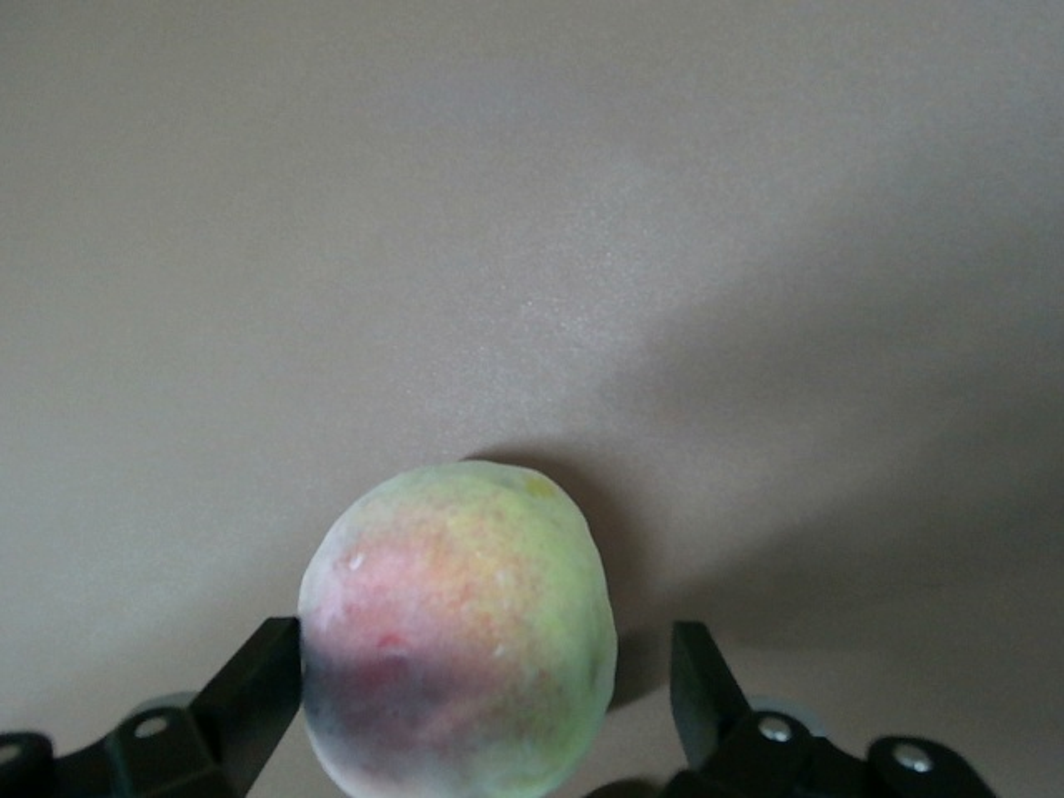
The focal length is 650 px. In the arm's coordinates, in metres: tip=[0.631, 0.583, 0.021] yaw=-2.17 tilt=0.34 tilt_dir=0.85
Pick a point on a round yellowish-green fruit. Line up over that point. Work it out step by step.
Round yellowish-green fruit: at (459, 635)
Spot straight below the gripper: (493, 635)
Gap right in the picture ≈ 0.006 m, ignoring height (the point only appears left of the landing spot because of the viewpoint)
Gap up in the picture ≈ 0.015 m
Picture right, in the arm's axes = (cos(yaw), sin(yaw)) = (cos(-2.17), sin(-2.17)) = (-0.564, -0.826)
Picture up, in the arm's axes = (-sin(yaw), cos(yaw)) = (0.826, -0.564)
Move = gap right × picture right + gap up × picture up = 0.006 × (-0.564, -0.826) + 0.015 × (0.826, -0.564) = (0.009, -0.013) m
Target = tip + move = (0.631, 0.583) + (0.009, -0.013) = (0.640, 0.570) m
Distance to move = √(0.009² + (-0.013)²) = 0.016 m
Already lined up (within 0.02 m)? 0.016 < 0.02, so yes
